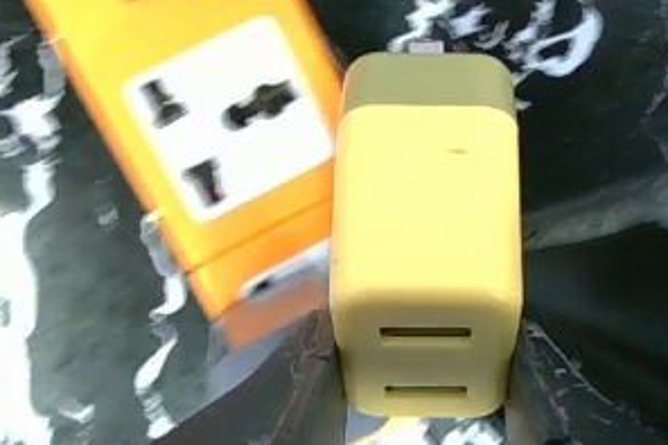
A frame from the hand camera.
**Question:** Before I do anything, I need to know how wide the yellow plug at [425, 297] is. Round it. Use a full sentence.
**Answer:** The real width of the yellow plug at [425, 297] is roughly 3 cm.

